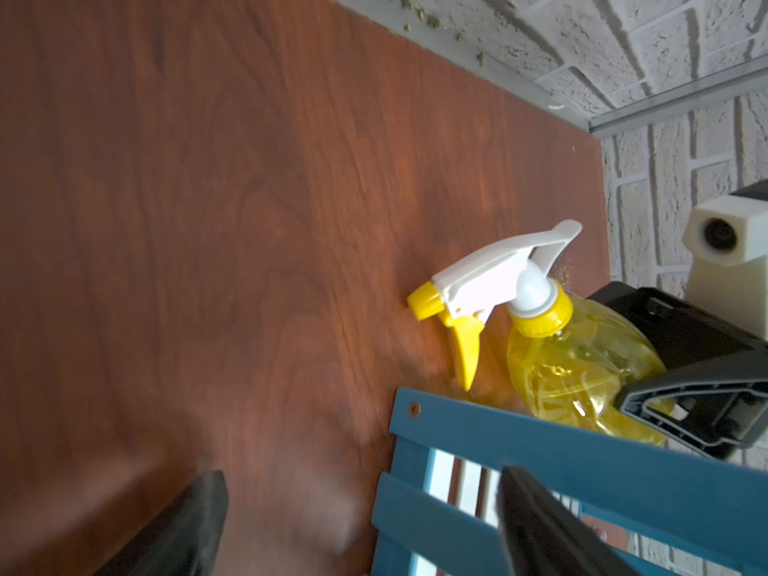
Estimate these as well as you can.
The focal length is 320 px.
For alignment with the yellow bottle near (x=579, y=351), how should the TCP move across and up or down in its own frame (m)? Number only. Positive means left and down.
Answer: (-0.13, 0.03)
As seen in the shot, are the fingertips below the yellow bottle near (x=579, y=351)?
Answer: yes
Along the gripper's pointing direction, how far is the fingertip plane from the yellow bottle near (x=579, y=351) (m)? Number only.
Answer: 0.10
